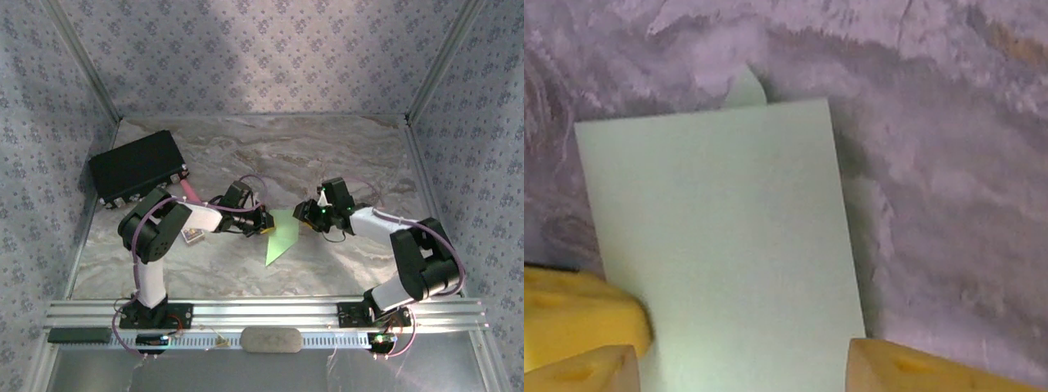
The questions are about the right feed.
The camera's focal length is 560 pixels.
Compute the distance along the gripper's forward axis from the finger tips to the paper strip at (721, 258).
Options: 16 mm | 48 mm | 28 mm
48 mm
